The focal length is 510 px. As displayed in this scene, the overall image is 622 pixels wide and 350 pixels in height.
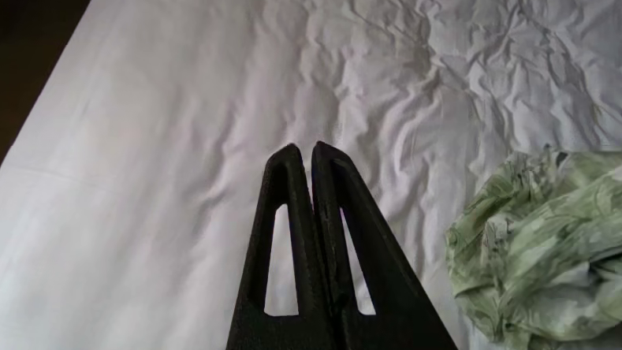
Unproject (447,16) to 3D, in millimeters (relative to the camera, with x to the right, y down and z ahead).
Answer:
(204, -242, 795)

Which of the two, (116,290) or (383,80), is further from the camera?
(383,80)

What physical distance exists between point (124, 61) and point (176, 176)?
17.1 cm

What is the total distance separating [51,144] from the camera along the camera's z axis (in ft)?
1.76

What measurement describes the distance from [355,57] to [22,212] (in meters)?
0.46

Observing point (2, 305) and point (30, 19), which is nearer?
point (2, 305)

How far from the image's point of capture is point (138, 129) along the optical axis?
0.57 meters

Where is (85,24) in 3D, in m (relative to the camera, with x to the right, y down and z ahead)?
(-0.295, -0.197, 0.633)

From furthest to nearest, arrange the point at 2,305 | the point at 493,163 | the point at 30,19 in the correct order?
the point at 30,19 → the point at 493,163 → the point at 2,305

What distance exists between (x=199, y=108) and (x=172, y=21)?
140 mm

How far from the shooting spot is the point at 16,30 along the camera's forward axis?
4.087ft

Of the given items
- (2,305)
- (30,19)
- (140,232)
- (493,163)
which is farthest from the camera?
(30,19)

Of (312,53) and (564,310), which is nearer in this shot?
(564,310)

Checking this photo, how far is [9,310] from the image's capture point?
0.45 metres

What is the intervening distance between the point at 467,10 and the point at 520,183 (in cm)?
31.4

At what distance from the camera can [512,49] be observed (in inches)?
31.20

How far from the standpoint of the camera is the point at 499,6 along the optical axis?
83.0 centimetres

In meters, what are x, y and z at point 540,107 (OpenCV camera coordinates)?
(0.319, -0.095, 0.745)

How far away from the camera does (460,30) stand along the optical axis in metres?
0.79

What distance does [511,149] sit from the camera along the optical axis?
2.308 ft

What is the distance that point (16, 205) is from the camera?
0.50 metres

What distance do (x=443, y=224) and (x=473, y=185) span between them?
0.238 feet

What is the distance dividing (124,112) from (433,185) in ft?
1.27
